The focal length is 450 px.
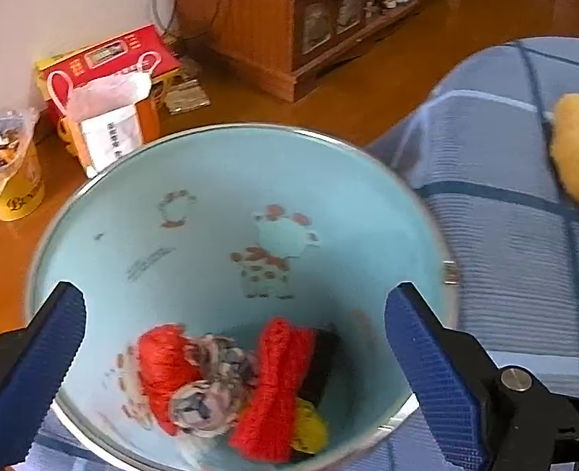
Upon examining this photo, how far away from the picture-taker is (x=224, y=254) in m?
0.364

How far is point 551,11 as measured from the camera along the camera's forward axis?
6.886 feet

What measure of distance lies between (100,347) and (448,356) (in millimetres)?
250

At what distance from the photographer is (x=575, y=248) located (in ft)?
0.736

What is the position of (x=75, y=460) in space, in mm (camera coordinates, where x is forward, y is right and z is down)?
(342, -187, 216)

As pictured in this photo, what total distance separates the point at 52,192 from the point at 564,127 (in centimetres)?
109.8

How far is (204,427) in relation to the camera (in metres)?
0.309

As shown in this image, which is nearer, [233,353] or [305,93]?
[233,353]

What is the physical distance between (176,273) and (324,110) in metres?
1.041

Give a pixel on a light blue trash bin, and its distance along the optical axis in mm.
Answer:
(234, 217), 340 mm

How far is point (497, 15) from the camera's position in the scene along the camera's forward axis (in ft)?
6.262

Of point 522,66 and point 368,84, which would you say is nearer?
point 522,66

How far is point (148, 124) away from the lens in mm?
954

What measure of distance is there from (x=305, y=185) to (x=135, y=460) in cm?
20.9

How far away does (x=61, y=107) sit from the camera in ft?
2.871

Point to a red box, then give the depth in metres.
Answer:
[110, 65], 0.988 metres

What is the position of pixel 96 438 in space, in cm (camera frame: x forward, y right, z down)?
(16.1, -7.7, 8.8)

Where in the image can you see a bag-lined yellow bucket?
(3, 167)

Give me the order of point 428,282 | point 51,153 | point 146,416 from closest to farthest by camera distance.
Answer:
1. point 428,282
2. point 146,416
3. point 51,153

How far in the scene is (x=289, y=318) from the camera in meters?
0.416

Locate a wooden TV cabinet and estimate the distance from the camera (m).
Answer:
[307, 7], 1.094 m
